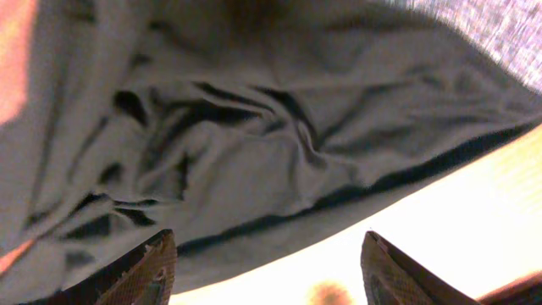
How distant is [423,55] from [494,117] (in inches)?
2.40

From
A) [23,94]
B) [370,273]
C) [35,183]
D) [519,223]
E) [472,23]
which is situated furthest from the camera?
[35,183]

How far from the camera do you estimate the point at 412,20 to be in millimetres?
164

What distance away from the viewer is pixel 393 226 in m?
0.208

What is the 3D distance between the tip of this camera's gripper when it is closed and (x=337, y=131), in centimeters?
11.8

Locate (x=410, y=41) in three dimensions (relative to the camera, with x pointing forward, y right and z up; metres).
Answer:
(0.166, 0.087, 0.067)

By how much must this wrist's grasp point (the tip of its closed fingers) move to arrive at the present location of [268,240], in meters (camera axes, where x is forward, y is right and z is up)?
(0.131, 0.000, -0.038)

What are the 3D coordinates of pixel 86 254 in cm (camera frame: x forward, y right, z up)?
(25.8, -17.2, -9.8)

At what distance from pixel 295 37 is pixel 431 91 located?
0.093 meters

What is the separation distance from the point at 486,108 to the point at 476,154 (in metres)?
0.031

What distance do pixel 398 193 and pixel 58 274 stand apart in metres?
0.325

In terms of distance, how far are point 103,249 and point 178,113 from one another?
0.155 metres

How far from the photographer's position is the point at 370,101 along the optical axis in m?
0.182

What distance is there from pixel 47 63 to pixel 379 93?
0.791ft

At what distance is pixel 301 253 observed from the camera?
228 mm

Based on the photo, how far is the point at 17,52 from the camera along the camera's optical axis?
0.204 meters

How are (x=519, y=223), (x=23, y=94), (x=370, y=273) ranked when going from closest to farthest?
1. (x=370, y=273)
2. (x=519, y=223)
3. (x=23, y=94)

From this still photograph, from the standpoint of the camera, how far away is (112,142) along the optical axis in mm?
217

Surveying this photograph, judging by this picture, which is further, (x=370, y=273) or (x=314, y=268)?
(x=314, y=268)

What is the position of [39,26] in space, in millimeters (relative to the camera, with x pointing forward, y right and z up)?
(196, -165, 90)

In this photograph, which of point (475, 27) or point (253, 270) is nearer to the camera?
point (475, 27)

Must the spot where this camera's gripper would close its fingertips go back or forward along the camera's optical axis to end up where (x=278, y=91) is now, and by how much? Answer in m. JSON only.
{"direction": "forward", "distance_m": 0.093}

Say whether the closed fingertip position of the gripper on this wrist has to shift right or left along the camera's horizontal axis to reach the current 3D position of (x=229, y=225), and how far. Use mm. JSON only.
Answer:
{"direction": "left", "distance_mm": 32}

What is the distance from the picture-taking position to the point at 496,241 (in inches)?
7.86

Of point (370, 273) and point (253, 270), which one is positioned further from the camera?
point (253, 270)

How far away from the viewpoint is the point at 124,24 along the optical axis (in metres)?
0.187

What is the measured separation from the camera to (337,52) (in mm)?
175
